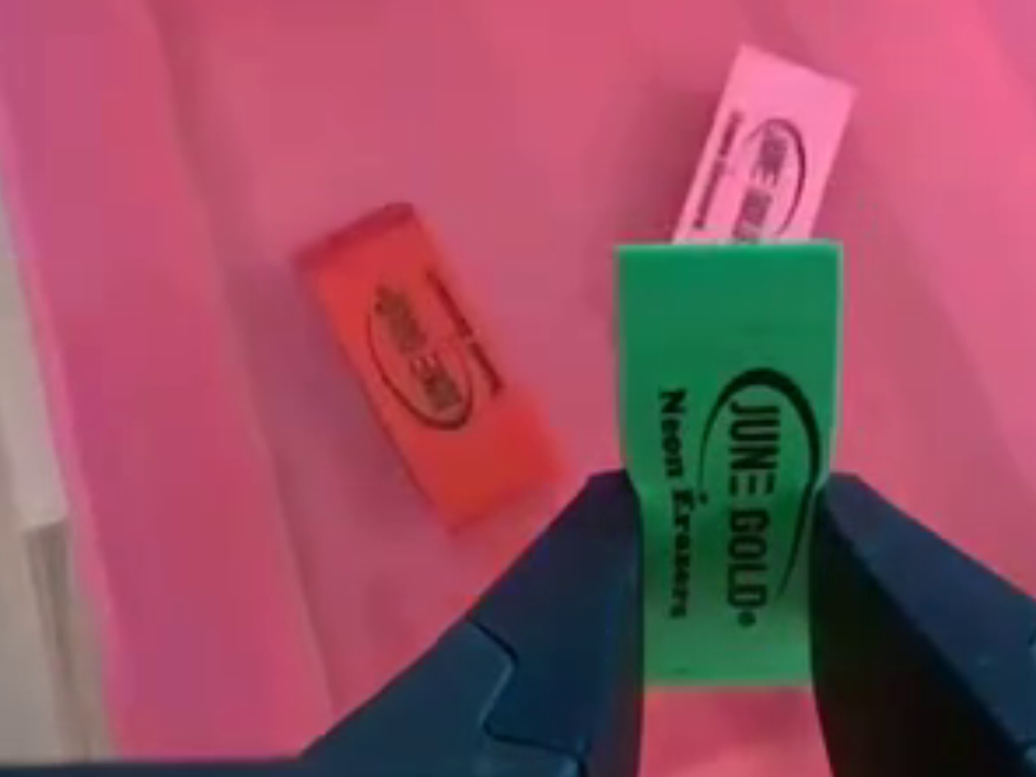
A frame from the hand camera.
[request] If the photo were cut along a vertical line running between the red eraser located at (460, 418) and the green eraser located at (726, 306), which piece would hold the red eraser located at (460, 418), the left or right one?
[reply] Left
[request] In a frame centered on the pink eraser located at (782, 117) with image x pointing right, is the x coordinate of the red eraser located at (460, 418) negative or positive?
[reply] Negative
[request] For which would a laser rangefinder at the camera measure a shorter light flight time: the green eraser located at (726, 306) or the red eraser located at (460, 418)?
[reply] The green eraser
